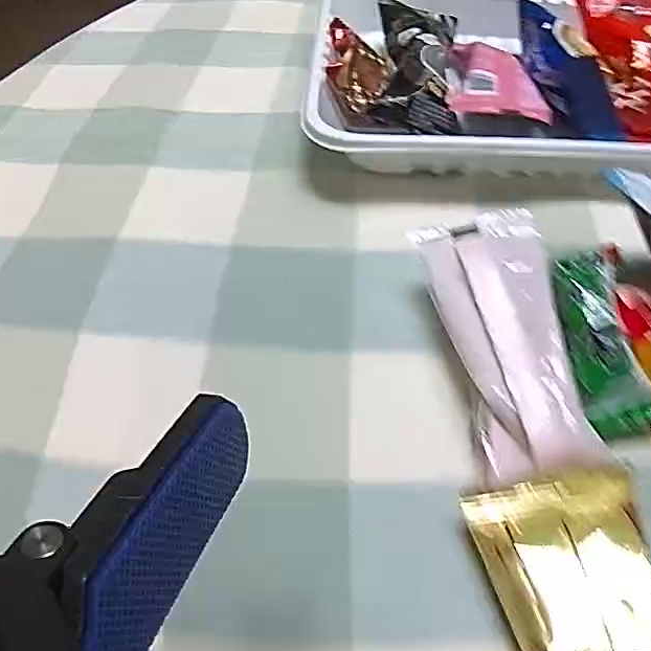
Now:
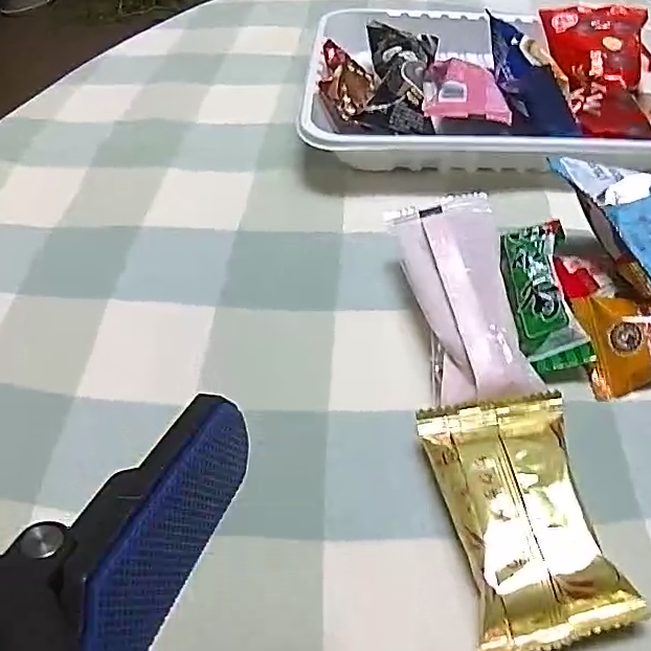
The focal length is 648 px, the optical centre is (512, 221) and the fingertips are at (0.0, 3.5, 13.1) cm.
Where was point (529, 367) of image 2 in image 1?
[591, 430]
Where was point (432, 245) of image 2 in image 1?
[469, 274]
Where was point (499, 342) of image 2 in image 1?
[556, 400]
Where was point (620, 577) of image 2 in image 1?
out of view
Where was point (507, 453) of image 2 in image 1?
[572, 541]
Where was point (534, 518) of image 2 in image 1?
[610, 621]
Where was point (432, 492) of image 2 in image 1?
[481, 584]
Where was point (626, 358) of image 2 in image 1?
out of view
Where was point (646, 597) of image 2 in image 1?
out of view
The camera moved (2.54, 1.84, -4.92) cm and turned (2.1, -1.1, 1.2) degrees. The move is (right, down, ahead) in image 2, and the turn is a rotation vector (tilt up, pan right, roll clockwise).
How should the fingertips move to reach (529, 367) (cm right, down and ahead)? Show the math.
Match in image 1: (591, 430)
Lens distortion: small
Without the rotation = (591, 430) rotated by (-2.1, 1.1, -1.2) degrees = (609, 455)
Parallax in y = 455 − 367 = 88 px
Pixels from centre = 455 − 221 = 234 px
Depth = (focal length × move down − pixels from centre × move ahead) / parallax = (648 × 1.84 − 234 × (-4.92)) / 88 = (1192.32 − (-1151.28)) / 88 = 2343.6 / 88 = 26.6 cm
Right of the camera = (x − centre x) × depth / focal length = (529 − 512) × 26.6 / 648 = 0.7 cm
Down from the camera = (y − centre y) × depth / focal length = (367 − 221) × 26.6 / 648 = 6.0 cm
From the fingertips = (right, down, depth) − fingertips = (0.7, 6.0, 26.6) − (0.0, 3.5, 13.1) = (0.7, 2.5, 13.5) cm
Is that point where the fingertips would close? no
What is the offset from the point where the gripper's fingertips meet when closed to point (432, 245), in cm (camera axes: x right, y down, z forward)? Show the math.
Match in image 1: (469, 274)
Lens distortion: small
Without the rotation = (469, 274) rotated by (-2.1, 1.1, -1.2) degrees = (483, 299)
Parallax in y = 299 − 245 = 54 px
Pixels from centre = 299 − 221 = 78 px
Depth = (focal length × move down − pixels from centre × move ahead) / parallax = (648 × 1.84 − 78 × (-4.92)) / 54 = (1192.32 − (-383.76)) / 54 = 1576.08 / 54 = 29.2 cm
Right of the camera = (x − centre x) × depth / focal length = (432 − 512) × 29.2 / 648 = -3.6 cm
Down from the camera = (y − centre y) × depth / focal length = (245 − 221) × 29.2 / 648 = 1.1 cm
From the fingertips = (right, down, depth) − fingertips = (-3.6, 1.1, 29.2) − (0.0, 3.5, 13.1) = (-3.6, -2.4, 16.1) cm
Is that point where the fingertips would close? no
